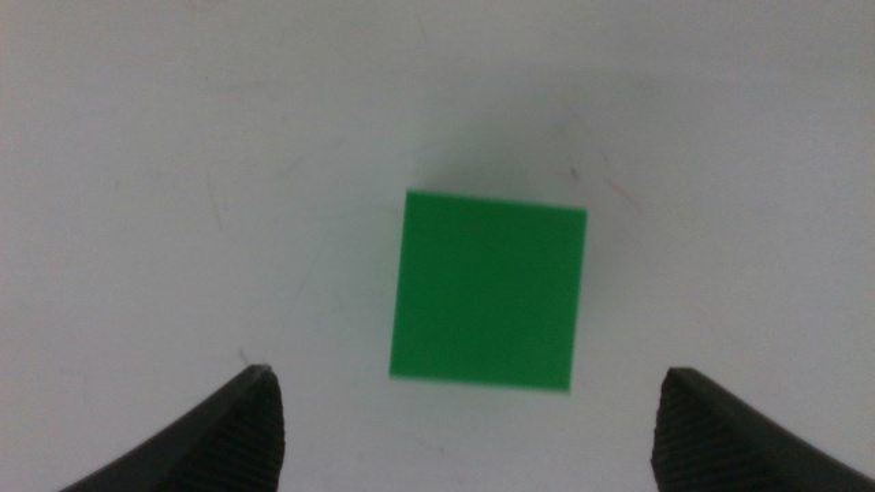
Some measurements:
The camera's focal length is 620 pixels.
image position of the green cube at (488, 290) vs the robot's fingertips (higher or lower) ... higher
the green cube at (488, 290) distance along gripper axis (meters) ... 0.052
